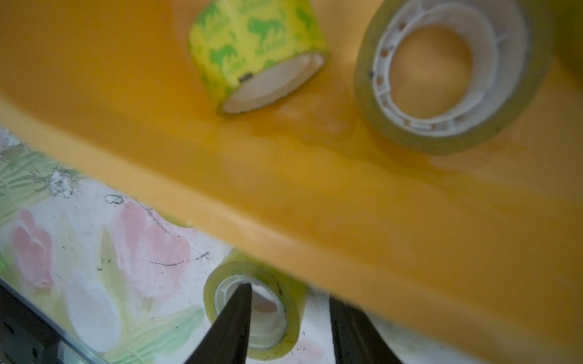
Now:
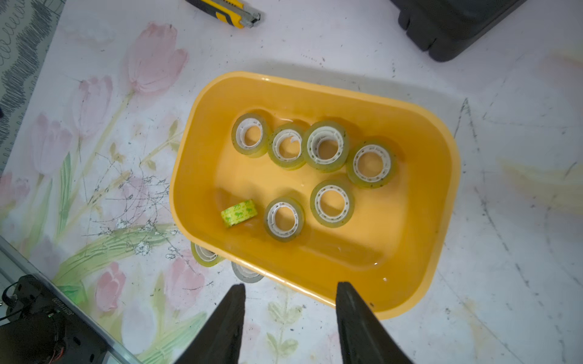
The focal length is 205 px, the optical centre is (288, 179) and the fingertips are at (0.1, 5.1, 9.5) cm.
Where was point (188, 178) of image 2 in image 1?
out of view
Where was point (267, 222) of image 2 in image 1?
[370, 81]
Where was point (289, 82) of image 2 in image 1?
out of view
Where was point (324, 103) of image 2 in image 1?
out of view
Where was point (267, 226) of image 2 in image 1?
[367, 100]
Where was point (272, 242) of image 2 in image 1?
[379, 159]
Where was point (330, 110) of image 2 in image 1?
out of view
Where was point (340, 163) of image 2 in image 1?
out of view
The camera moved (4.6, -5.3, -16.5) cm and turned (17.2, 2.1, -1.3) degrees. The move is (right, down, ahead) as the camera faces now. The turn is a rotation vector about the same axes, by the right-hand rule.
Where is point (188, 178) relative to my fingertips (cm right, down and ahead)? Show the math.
In image 1: out of view, so can't triangulate
Estimated depth ~ 23.3 cm
Right of the camera = (x - centre x) * depth / focal length = (188 - 288) * 23.3 / 205 = -11.4 cm
Down from the camera = (y - centre y) * depth / focal length = (178 - 179) * 23.3 / 205 = -0.1 cm
Offset = (right, down, depth) - fingertips = (-11.4, -0.1, 23.3) - (0.1, 5.1, 9.5) = (-11.5, -5.2, 13.8) cm
Would the fingertips close on that exact spot? no
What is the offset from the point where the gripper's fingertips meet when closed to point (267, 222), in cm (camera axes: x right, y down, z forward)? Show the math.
In image 1: (370, 81)
Lens distortion: small
Without the rotation = (370, 81) rotated by (-17.2, -2.1, 1.3) degrees = (356, 151)
Disparity in x = 356 - 267 = 89 px
Pixels from centre = 356 - 288 = 68 px
Depth = (focal length * move right - pixels from centre * move ahead) / disparity = (205 * 4.6 - 68 * (-16.5)) / 89 = (943 - (-1122)) / 89 = 2065 / 89 = 23.2 cm
Right of the camera ~ -2.4 cm
Down from the camera ~ 4.5 cm
Offset = (right, down, depth) - fingertips = (-2.4, 4.5, 23.2) - (0.1, 5.1, 9.5) = (-2.5, -0.6, 13.7) cm
Would the fingertips close on that exact spot? no
